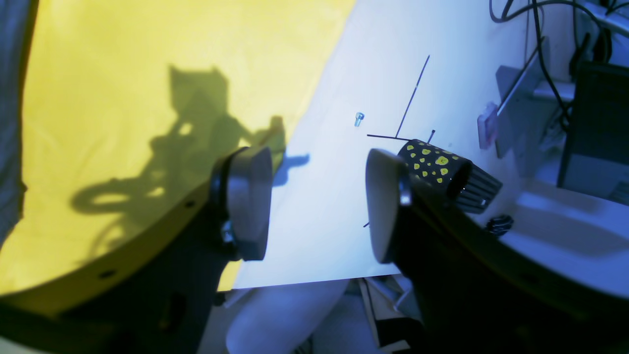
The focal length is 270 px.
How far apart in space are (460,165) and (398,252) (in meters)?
0.357

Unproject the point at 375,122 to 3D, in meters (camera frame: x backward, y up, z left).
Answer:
(-0.370, 0.075, -0.082)

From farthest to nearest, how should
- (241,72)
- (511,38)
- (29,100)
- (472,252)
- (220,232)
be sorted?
(511,38)
(241,72)
(29,100)
(220,232)
(472,252)

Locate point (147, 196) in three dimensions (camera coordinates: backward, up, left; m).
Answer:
(-0.233, -0.017, 0.146)

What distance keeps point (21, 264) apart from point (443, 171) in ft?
1.484

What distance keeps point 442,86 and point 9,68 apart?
1.561 feet

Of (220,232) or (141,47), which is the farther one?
(141,47)

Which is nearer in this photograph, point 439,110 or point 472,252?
point 472,252

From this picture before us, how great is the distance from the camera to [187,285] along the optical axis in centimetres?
7.3

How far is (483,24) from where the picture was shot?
423 mm

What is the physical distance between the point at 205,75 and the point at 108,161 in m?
0.099

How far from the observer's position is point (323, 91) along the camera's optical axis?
0.295 meters

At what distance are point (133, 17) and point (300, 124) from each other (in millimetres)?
167

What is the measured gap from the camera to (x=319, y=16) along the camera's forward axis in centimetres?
25.6

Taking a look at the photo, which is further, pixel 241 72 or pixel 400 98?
pixel 400 98

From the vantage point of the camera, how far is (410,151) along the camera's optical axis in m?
0.419

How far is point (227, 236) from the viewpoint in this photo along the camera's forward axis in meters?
0.088

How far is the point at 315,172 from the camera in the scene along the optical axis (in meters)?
0.345

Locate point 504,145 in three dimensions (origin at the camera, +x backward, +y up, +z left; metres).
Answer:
(-0.713, 0.084, -0.503)

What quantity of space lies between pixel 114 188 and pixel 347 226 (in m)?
0.320

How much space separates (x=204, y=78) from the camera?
0.220 metres

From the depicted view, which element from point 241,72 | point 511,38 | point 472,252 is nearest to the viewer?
point 472,252

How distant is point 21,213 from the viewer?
186 mm
